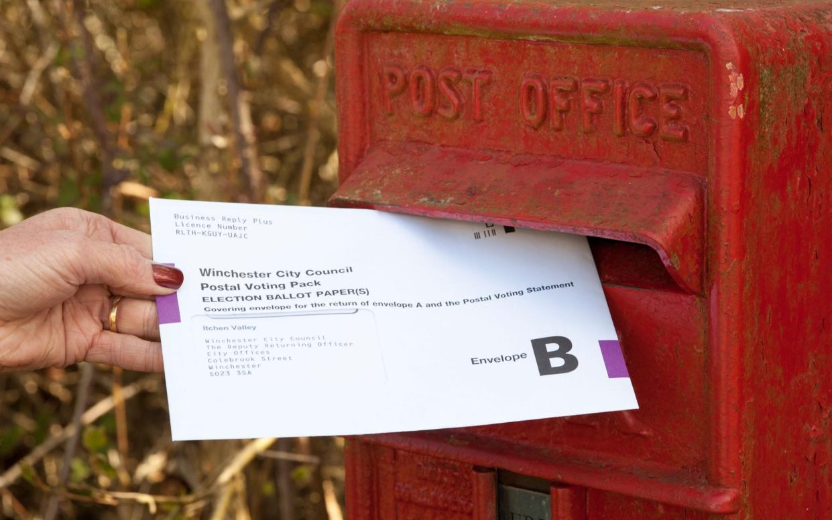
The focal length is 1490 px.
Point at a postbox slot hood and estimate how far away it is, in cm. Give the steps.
Position in the image: (539, 196)
Opposite edges: (346, 172), (702, 222)
Size in the image = √((702 − 346)² + (222 − 172)²) = 359 px
Actual size ≈ 17.0 cm
Distance = focal length × actual size / size in the image = 1490 × 17.0 / 359 = 70.6 cm
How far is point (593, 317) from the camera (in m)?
0.719
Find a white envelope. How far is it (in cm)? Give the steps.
Position in the image: (377, 322)
Opposite edges: (161, 312), (613, 335)
Size in the image = √((613 − 161)² + (335 − 312)²) = 453 px
Actual size ≈ 22.1 cm
Distance = focal length × actual size / size in the image = 1490 × 22.1 / 453 = 72.7 cm
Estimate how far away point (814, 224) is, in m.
0.706
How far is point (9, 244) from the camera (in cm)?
77.6
